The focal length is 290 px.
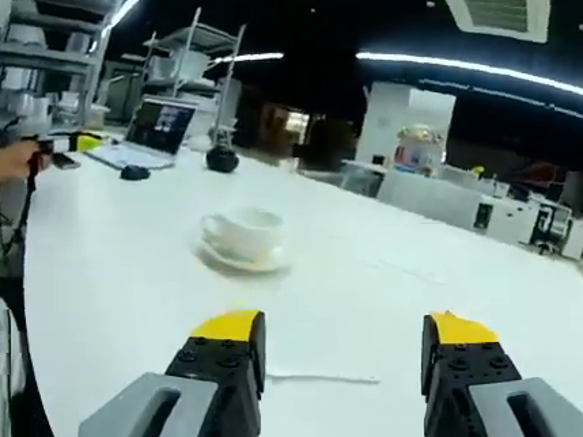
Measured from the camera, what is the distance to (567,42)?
1351 millimetres

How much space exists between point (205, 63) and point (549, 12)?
11.597ft

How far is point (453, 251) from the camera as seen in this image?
0.670 m

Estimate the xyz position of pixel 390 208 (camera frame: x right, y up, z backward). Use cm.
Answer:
(39.0, 3.6, -108.6)

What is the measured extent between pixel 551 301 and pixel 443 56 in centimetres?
385.5

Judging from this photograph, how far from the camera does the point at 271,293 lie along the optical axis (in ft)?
1.239

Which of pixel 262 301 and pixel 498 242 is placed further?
pixel 498 242

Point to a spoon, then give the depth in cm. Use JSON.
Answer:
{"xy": [317, 377], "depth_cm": 24.2}

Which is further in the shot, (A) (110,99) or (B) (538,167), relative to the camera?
(A) (110,99)

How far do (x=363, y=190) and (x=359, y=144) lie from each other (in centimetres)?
158.6

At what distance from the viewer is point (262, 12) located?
328.4cm

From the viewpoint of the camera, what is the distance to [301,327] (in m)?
0.317

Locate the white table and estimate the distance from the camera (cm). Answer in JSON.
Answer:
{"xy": [106, 274], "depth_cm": 30.9}

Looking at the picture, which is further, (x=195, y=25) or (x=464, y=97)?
(x=464, y=97)

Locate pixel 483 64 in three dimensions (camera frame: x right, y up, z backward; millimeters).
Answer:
(2499, 2025, -2772)

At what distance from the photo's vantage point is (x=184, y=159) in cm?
118.2

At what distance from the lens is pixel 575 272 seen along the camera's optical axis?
0.585m

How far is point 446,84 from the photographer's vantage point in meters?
4.286

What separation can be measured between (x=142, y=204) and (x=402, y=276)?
551 millimetres
